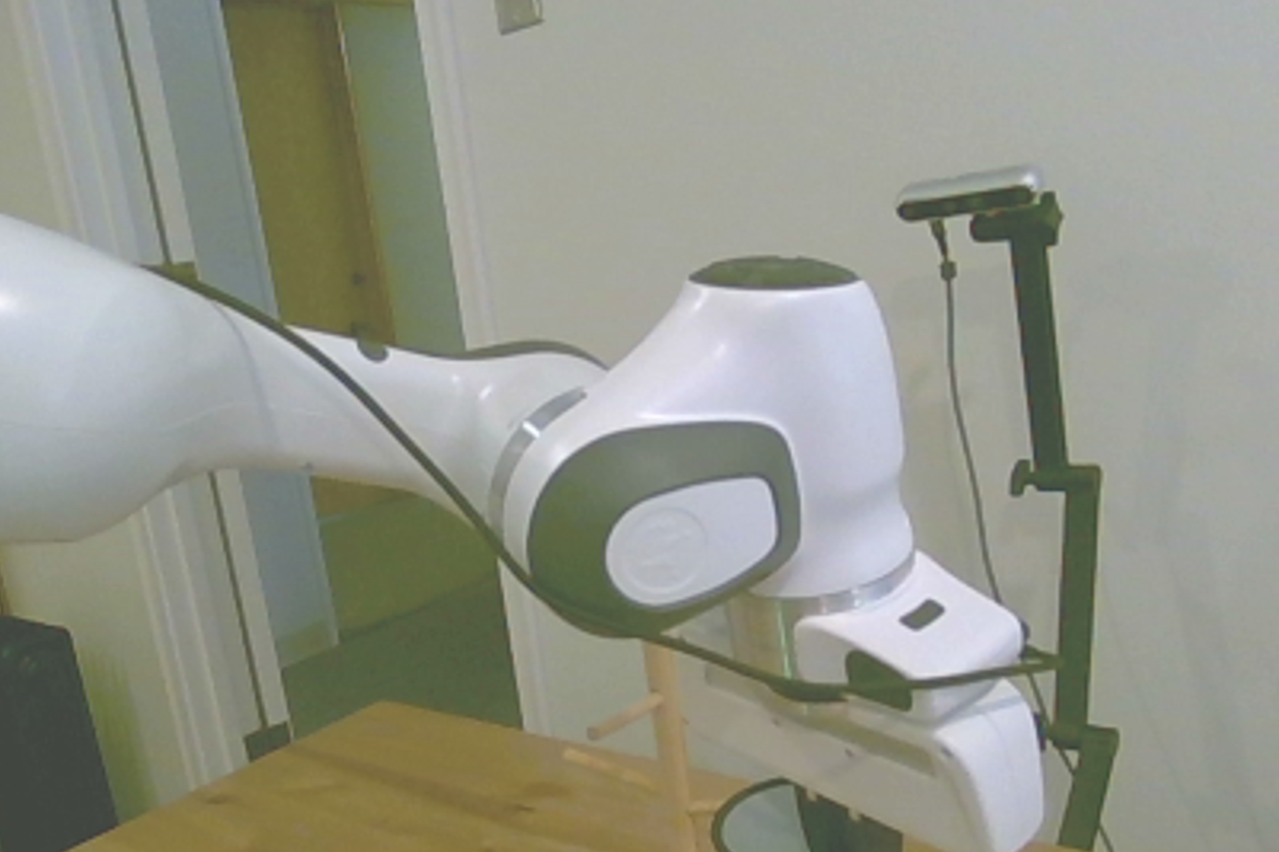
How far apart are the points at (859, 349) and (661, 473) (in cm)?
9.7
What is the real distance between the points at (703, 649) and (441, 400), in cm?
18.5
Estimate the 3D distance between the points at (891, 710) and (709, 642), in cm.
12.1
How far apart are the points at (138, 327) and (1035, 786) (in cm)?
39.2
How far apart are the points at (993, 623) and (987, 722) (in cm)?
4.1
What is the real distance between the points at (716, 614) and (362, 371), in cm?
21.2
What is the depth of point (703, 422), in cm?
47.0
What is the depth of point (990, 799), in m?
0.507
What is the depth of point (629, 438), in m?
0.462
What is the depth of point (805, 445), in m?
0.489
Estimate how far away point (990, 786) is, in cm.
50.5
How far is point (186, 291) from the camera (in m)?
0.449
